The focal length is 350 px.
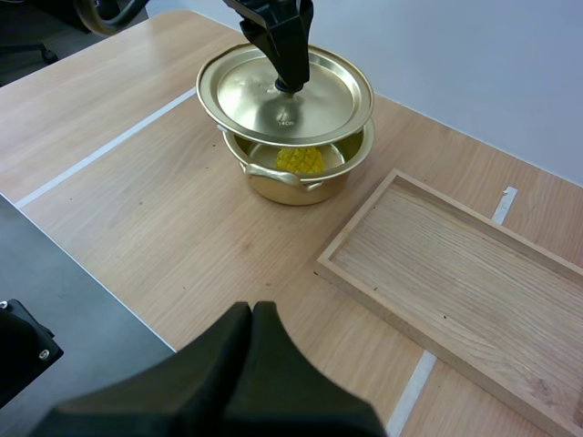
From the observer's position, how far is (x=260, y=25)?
256 mm

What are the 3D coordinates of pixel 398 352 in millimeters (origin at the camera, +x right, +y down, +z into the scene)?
(95, 119, 320)

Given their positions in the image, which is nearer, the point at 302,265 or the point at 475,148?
the point at 302,265

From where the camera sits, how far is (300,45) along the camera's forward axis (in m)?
0.265

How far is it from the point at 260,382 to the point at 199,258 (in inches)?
12.47

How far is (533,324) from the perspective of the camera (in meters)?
0.330

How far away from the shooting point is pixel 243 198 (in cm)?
41.4

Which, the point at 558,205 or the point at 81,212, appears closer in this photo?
the point at 81,212

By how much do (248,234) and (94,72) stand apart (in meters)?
0.394

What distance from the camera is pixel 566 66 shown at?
0.373 m

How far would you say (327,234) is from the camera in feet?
1.283

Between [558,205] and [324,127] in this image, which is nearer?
[324,127]

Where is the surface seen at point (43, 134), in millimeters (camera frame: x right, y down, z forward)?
(-332, -116, 463)

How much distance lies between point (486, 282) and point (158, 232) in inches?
13.68

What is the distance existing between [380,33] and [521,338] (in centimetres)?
40.4

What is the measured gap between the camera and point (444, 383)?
30.6cm

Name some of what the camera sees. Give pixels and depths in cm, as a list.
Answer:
- pineapple [301, 160]: 37.6 cm

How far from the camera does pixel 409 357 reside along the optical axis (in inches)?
12.52
